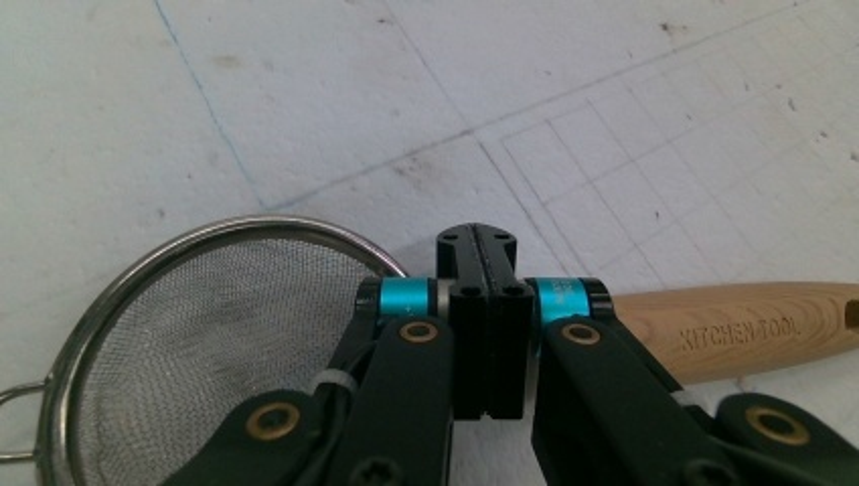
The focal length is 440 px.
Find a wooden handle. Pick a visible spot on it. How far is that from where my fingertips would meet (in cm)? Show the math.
Where the fingertips would meet: pixel (467, 272), depth ≈ 11.4 cm
Wooden handle: pixel (726, 331), depth ≈ 9.6 cm
Ahead = object depth - fingertip depth = 9.6 - 11.4 = -1.8 cm
Right of the fingertips ≈ 5.6 cm
Down from the fingertips ≈ 1.2 cm
Distance = sqrt(ahead^2 + right^2 + down^2) = sqrt((-1.8)^2 + 5.6^2 + 1.2^2) = 6.0 cm
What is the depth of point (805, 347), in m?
0.104
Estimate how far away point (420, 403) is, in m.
0.053
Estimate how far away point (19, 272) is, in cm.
9.2
